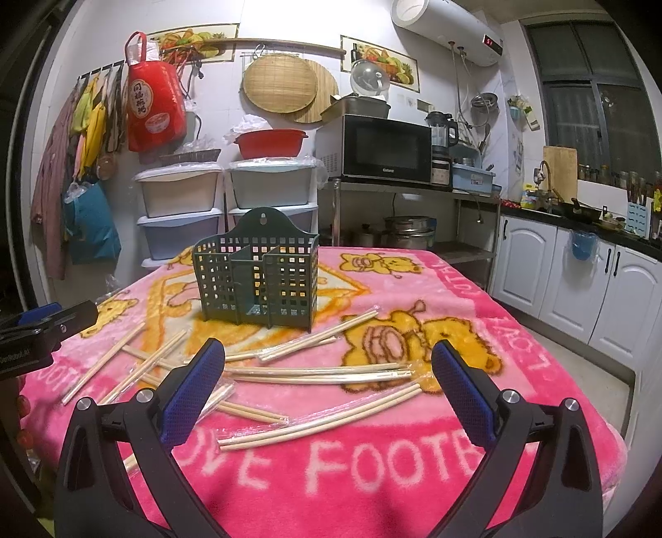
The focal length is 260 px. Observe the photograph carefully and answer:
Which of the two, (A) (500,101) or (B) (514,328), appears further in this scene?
(A) (500,101)

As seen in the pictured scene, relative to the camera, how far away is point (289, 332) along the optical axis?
1.107 ft

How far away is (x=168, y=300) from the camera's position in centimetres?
41.5

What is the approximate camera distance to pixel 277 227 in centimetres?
37.7

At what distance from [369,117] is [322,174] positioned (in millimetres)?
304

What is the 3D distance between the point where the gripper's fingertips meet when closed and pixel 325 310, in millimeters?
267

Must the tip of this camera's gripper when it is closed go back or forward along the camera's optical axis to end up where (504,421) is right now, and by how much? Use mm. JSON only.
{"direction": "back", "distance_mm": 76}

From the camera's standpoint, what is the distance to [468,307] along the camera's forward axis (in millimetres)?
380

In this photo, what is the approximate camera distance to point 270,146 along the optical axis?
2.786 feet

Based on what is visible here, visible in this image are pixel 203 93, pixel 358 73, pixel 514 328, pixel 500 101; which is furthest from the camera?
pixel 500 101

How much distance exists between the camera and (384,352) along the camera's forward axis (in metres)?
0.295

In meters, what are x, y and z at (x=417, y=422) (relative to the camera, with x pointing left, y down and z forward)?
(-0.079, 0.134, 0.187)

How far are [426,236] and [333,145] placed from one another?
591mm

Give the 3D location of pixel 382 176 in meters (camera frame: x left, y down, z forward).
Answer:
(-0.214, -0.382, 0.949)

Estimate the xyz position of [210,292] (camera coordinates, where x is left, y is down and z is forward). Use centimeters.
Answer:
(17.3, 3.1, 34.4)

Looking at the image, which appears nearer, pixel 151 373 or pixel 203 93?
pixel 151 373

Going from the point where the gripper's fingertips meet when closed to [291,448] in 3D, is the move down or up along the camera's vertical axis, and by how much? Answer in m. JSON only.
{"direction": "down", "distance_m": 0.104}

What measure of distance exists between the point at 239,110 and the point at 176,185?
0.551 metres

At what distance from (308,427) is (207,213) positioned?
830 mm

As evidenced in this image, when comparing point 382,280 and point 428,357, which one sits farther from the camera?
point 382,280

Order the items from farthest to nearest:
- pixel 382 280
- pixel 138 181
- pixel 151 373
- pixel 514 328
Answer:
pixel 138 181 → pixel 382 280 → pixel 514 328 → pixel 151 373

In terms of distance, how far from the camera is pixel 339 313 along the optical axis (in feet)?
1.272

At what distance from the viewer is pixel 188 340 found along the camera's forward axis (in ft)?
0.987

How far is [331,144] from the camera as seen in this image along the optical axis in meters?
1.001

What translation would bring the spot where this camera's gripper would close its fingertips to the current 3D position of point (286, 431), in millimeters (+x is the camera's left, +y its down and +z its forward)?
(35, 92, 45)

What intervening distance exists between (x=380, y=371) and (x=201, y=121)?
4.151 feet

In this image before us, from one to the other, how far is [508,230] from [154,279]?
1.796 m
